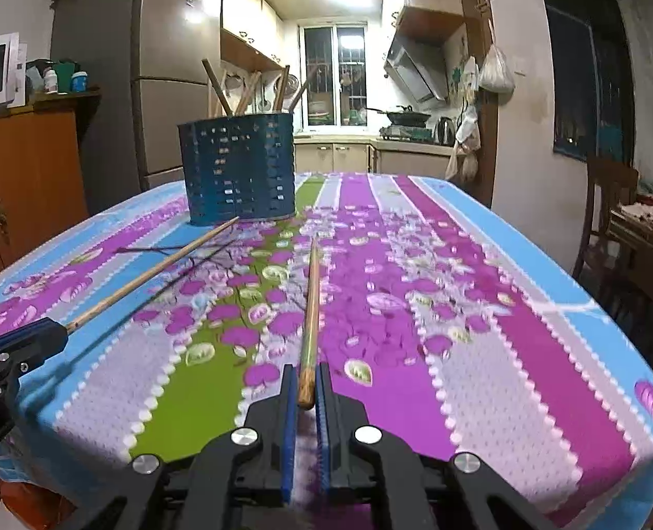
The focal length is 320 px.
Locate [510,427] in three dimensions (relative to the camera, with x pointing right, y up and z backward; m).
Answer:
(0.090, -0.074, -0.118)

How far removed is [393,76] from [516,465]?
3707 millimetres

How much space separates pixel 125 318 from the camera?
0.20 metres

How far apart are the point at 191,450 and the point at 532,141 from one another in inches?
70.45

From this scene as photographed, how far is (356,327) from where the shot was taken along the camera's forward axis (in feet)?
0.64

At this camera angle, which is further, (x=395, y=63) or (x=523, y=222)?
(x=395, y=63)

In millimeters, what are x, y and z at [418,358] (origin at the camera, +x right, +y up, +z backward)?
(52, -51, -168)

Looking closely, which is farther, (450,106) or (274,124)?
(450,106)

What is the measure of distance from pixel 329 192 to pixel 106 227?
0.40m

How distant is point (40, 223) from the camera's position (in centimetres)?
69.0

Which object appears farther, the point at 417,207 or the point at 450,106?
the point at 450,106

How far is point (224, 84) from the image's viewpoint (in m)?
2.53

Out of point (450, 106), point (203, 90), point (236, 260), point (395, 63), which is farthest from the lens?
point (395, 63)

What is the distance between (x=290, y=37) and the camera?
9.910 ft

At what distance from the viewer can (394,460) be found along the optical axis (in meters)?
0.06

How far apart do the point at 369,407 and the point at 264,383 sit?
0.05 metres

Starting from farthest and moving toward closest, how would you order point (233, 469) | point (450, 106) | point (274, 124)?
point (450, 106) > point (274, 124) > point (233, 469)

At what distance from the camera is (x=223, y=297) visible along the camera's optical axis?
22.8cm

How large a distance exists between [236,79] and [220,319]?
3.30m

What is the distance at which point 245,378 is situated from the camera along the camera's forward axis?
15.3 cm

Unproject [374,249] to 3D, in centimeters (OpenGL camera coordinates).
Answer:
(4.7, 1.6, -31.5)

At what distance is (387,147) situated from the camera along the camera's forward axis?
1.68 metres

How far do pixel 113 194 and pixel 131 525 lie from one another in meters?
1.23
